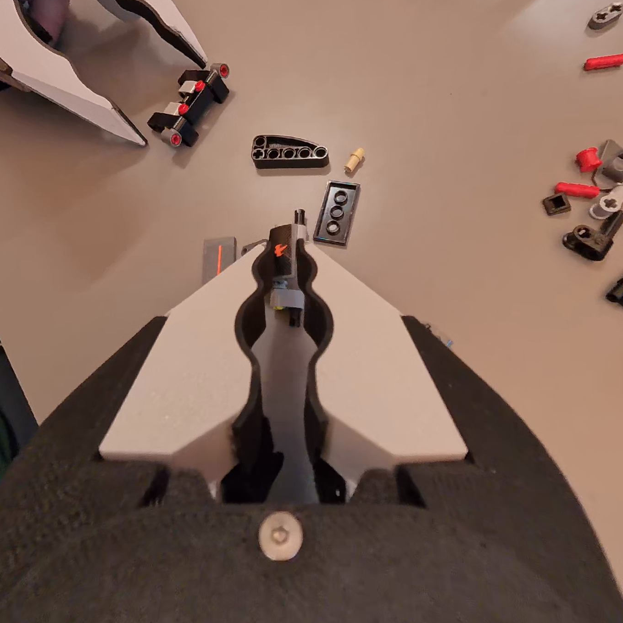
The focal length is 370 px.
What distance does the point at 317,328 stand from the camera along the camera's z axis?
0.106 m

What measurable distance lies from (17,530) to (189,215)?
16.0 cm

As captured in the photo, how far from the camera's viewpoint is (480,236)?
0.551 feet

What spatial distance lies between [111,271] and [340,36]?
184 mm

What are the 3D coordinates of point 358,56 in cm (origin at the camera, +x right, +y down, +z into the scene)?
(2.6, -14.3, 19.6)

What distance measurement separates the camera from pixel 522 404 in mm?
153

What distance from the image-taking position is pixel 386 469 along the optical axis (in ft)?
0.219

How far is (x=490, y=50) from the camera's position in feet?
0.611

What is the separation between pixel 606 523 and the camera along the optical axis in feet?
0.466

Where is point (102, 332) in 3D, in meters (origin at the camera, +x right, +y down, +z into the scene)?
(-0.106, 0.009, 0.180)

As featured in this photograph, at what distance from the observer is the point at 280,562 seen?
50 mm

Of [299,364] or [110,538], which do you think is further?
[299,364]

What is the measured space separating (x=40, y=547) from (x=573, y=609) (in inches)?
2.77

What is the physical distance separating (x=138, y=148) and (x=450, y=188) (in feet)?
0.565

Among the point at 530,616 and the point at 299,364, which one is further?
the point at 299,364

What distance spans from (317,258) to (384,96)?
0.125 meters

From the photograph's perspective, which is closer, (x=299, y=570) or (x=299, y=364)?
(x=299, y=570)

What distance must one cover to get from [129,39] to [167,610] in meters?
0.297

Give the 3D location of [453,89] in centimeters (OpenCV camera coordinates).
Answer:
(7.2, -11.5, 18.4)

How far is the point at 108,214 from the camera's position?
0.194 metres

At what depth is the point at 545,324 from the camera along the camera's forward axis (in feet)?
0.517
